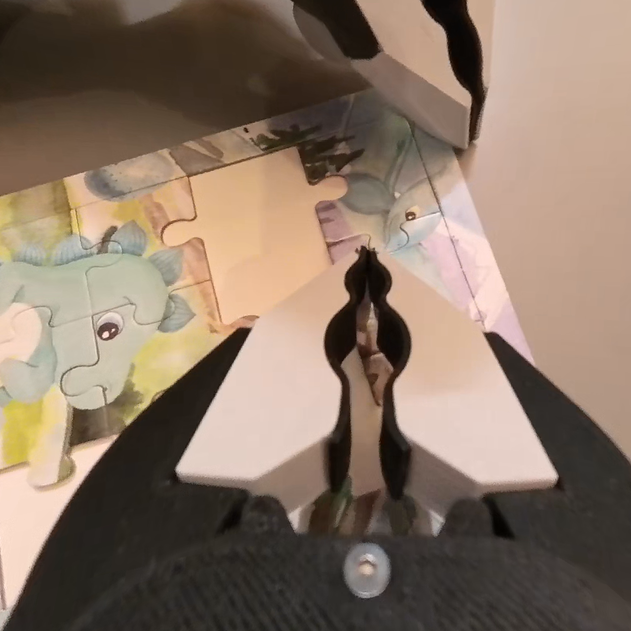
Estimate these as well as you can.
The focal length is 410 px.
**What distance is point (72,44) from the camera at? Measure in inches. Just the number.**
7.5

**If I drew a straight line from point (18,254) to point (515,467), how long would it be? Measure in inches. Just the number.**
7.8

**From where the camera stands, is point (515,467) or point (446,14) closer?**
point (515,467)

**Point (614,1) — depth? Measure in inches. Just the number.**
6.0

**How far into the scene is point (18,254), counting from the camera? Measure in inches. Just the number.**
7.1

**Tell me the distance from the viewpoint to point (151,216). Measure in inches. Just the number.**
6.8

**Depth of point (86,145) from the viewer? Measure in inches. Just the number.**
7.2

